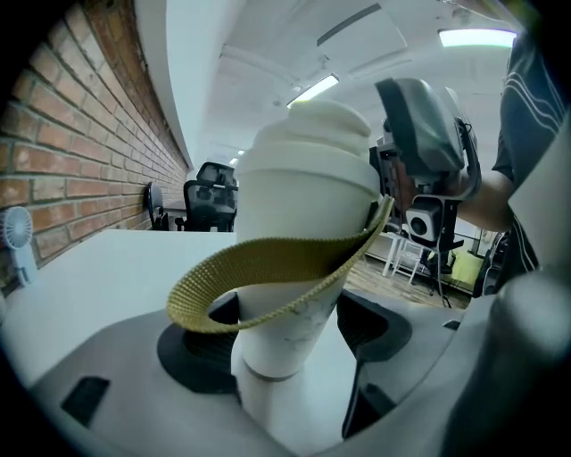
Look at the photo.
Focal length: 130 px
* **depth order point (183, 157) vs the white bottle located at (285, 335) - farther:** point (183, 157)
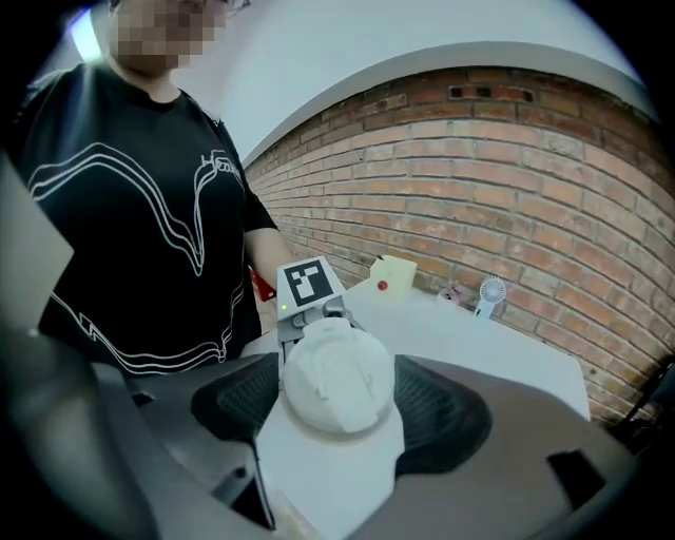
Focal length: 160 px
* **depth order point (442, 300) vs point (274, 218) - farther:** point (274, 218)
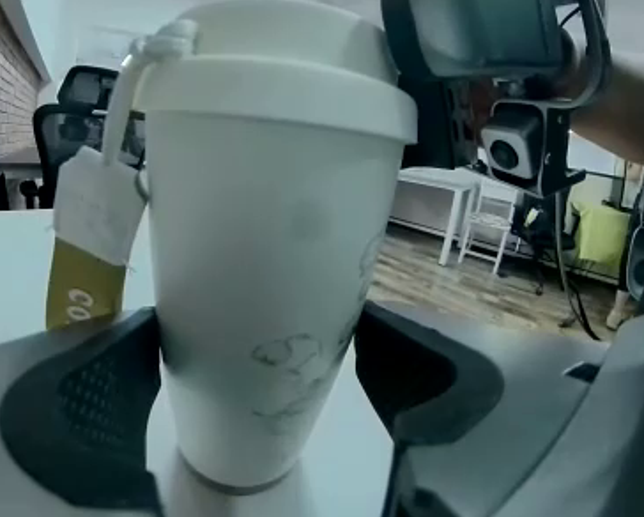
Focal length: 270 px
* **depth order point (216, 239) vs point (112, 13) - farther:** point (112, 13)
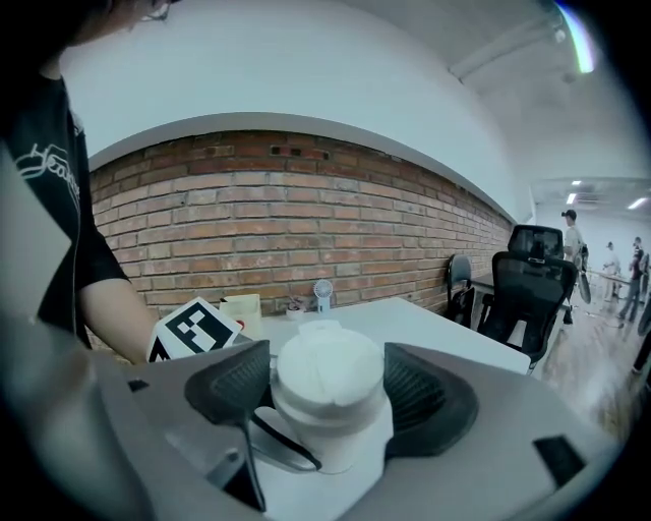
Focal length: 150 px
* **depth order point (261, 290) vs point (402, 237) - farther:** point (402, 237)
